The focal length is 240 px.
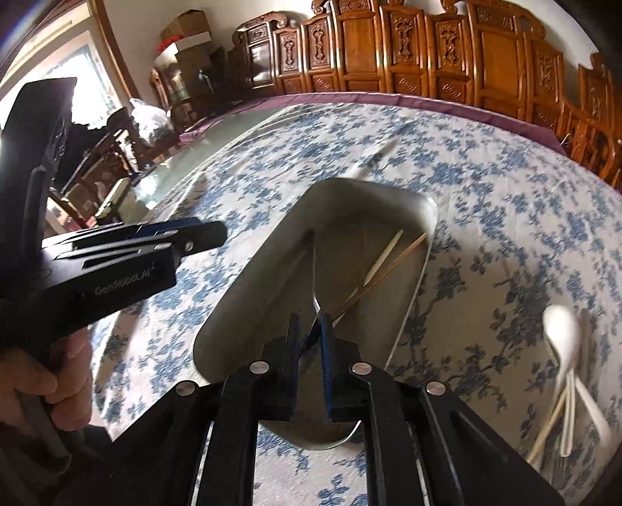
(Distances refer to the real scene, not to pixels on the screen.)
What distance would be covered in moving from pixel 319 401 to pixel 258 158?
0.409 metres

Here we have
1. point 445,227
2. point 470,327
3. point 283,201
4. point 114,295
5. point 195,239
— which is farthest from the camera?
point 283,201

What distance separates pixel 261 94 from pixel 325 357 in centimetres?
174.7

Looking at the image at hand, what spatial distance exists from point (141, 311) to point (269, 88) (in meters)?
1.580

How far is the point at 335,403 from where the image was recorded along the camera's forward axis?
0.067 metres

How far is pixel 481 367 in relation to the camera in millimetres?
136

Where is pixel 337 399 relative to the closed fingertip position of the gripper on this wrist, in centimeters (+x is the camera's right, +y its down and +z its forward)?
(0.8, 0.8, -6.1)

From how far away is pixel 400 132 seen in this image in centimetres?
37.1

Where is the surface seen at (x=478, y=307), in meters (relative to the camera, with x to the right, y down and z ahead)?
(0.145, 0.038, 0.166)

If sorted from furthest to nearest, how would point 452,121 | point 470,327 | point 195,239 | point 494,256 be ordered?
1. point 452,121
2. point 494,256
3. point 470,327
4. point 195,239

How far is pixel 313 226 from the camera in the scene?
23.8 centimetres

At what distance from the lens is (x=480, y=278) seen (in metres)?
0.180

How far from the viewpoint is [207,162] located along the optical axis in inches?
18.67

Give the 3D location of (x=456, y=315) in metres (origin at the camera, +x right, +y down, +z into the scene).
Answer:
(0.122, 0.044, 0.168)

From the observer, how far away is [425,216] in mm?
190

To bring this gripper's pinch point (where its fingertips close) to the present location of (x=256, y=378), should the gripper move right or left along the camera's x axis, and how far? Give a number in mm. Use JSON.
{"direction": "left", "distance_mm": 19}

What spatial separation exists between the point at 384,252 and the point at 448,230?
0.081 m

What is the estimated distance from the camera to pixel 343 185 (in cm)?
22.3

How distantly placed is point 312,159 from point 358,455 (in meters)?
0.386

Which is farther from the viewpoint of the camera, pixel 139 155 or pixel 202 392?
pixel 139 155

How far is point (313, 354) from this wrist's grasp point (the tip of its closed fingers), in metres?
0.062

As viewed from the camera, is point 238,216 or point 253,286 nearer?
point 253,286

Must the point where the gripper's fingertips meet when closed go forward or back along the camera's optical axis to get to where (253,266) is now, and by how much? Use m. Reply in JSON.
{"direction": "forward", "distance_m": 0.053}

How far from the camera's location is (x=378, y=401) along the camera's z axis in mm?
61

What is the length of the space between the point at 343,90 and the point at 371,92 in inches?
7.32

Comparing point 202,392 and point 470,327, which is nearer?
point 202,392

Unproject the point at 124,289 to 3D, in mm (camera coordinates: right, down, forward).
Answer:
(-66, 10, 66)
